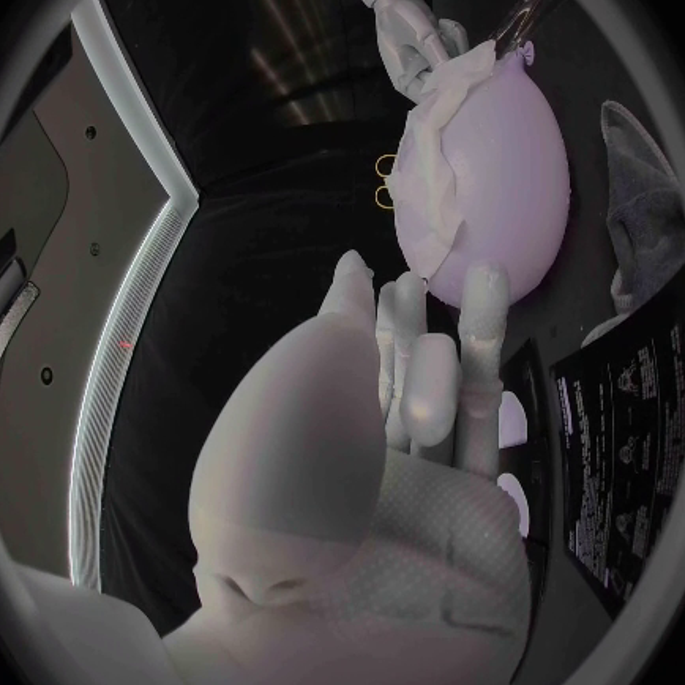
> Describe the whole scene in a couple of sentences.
A pale grey robotic hand fills the lower middle of a round, fisheye-style view, and a light purple balloon with a pale crumpled sheet against it sits beyond the fingers. Another robotic hand is partly visible at the top, and black material covers much of the background. There's a bright strip along a grey panel on the left, and a black item with white print and a grey cloth on the right.
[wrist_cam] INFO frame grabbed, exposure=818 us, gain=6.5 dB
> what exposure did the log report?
818 us
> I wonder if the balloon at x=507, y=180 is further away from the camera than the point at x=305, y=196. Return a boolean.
false
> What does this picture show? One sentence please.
A wrist camera view of a pale robotic hand reaching over a dark surface, with a light purple balloon just past its fingertips.
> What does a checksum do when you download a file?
It lets you check that the file arrived without being corrupted or changed.
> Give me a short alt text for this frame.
Robot hand near a purple balloon
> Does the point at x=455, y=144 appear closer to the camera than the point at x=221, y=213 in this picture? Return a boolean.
true
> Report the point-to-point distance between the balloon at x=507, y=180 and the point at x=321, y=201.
Roughly 92.8 cm.
